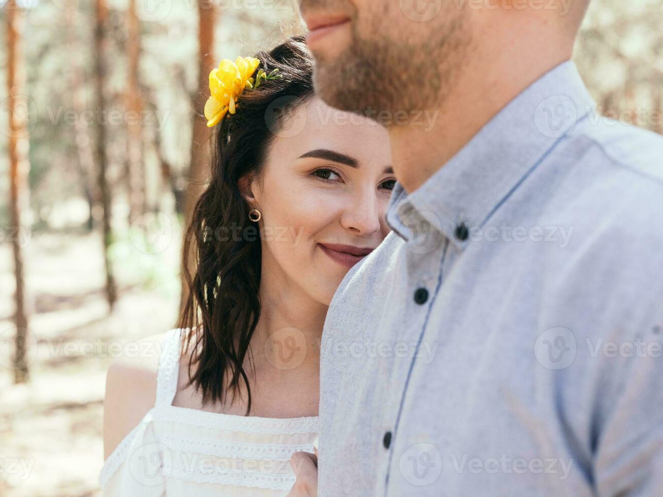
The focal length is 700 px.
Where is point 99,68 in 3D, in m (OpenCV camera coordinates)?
(-3.67, -2.85, 11.08)

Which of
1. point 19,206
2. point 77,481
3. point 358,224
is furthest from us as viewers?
point 19,206

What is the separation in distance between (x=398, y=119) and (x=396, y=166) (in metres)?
0.10

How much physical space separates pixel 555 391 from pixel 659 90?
49.2ft

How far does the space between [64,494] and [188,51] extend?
31.3 ft

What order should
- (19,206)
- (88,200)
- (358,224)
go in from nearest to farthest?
(358,224)
(19,206)
(88,200)

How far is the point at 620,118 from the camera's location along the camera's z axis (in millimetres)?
11889

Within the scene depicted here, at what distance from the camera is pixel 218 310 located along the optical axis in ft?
8.34

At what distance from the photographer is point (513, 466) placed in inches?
37.3

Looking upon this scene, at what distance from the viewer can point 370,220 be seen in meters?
2.11

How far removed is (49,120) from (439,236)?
83.3ft

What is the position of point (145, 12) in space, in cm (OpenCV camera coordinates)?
(-343, -437, 1296)

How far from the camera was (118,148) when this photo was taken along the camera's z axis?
1062 inches

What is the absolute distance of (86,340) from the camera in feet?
38.9

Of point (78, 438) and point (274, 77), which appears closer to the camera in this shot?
point (274, 77)

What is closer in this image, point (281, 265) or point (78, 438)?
point (281, 265)

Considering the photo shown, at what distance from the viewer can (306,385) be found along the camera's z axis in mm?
2477

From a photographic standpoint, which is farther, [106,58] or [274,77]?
[106,58]

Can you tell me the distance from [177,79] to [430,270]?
1661cm

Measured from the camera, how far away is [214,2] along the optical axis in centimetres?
675

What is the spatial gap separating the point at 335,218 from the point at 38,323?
12620 millimetres

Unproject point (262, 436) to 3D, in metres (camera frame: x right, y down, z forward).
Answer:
(-0.24, 0.65, 2.41)

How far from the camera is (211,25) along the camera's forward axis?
21.1ft
